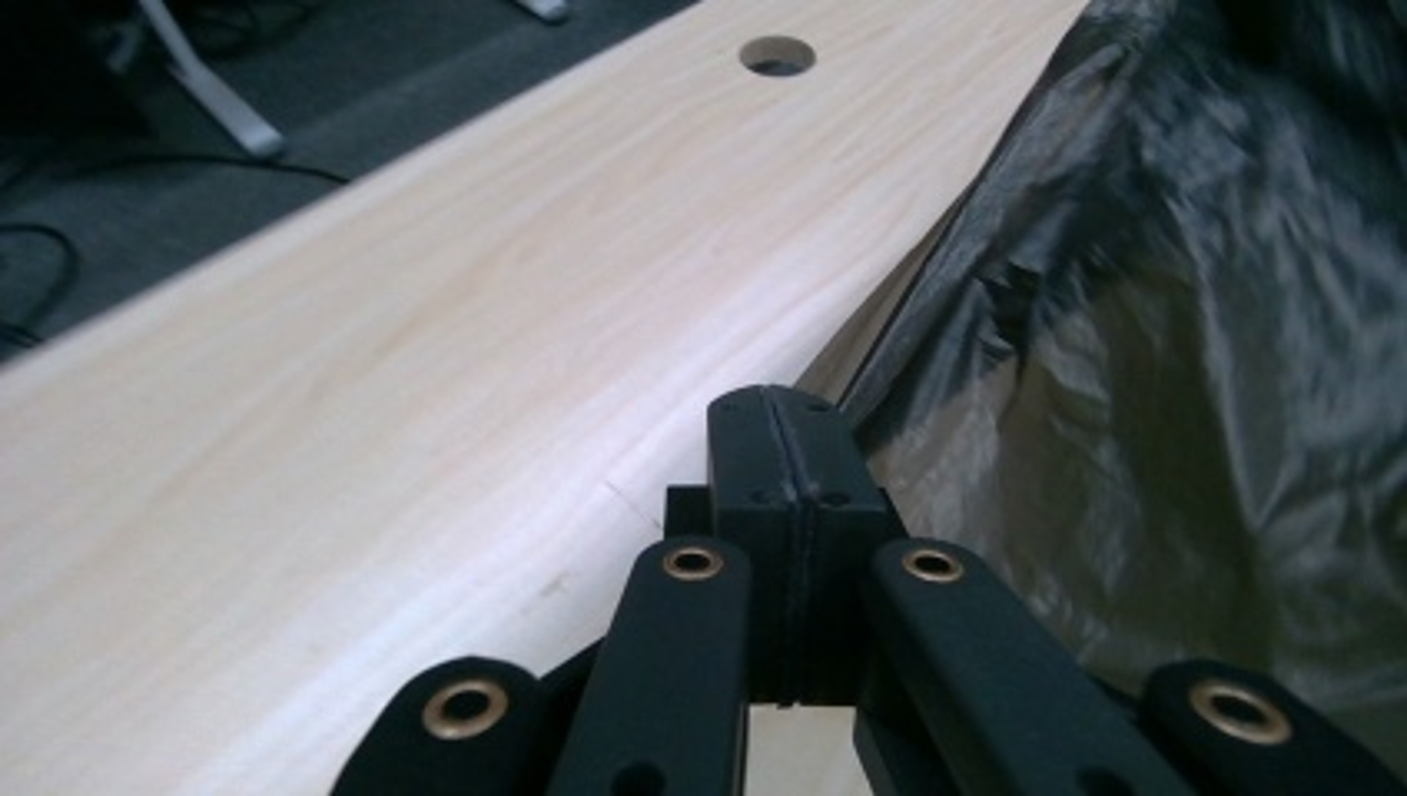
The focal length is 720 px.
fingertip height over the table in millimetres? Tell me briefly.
I'd estimate 164 mm.
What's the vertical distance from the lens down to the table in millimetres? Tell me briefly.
It's 262 mm up.
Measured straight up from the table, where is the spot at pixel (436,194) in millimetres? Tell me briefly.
It's 0 mm up.
